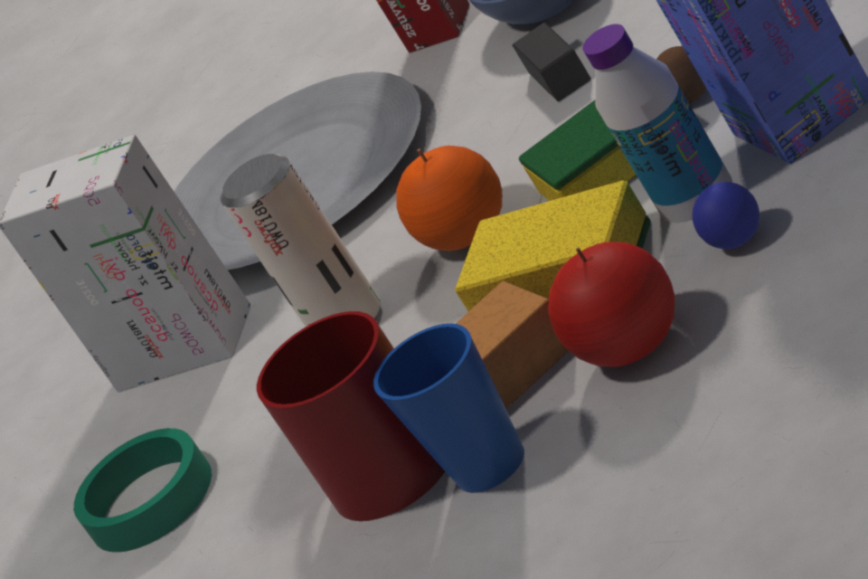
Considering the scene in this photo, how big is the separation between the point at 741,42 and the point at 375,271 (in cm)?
34.4

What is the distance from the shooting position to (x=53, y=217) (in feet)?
8.240

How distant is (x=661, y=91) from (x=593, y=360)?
190 mm

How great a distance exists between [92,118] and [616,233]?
0.722 metres

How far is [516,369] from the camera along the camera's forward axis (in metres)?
2.334

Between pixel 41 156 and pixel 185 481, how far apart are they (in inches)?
23.83

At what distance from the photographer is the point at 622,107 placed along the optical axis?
2.356 meters

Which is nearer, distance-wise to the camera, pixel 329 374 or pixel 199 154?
pixel 329 374

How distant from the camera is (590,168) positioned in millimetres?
2462

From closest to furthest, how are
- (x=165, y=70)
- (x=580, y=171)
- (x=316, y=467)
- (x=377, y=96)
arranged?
(x=316, y=467)
(x=580, y=171)
(x=377, y=96)
(x=165, y=70)

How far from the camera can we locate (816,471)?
2.124 meters

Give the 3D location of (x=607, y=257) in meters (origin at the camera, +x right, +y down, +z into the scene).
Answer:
(0.107, -0.020, 2.276)

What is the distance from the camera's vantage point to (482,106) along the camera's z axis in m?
2.661

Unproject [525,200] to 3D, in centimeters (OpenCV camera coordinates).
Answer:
(6.3, -6.1, 252.7)

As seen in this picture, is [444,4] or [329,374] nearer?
[329,374]

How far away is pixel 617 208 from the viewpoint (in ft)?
7.826

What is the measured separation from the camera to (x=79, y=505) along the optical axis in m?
2.460
